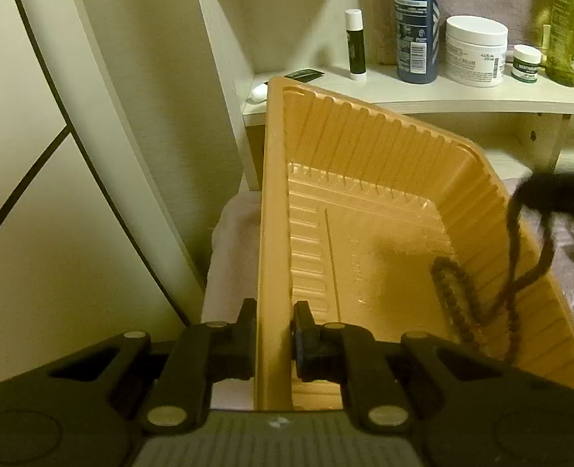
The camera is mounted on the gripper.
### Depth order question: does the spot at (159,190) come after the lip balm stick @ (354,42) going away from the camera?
yes

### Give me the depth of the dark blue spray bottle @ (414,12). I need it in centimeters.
about 27 centimeters

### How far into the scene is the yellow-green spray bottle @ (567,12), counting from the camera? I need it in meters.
about 0.25 meters

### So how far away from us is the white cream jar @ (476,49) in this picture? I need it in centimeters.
about 28 centimeters

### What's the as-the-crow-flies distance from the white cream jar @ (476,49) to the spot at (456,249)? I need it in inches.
about 7 inches

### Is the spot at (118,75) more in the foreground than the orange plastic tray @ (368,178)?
no

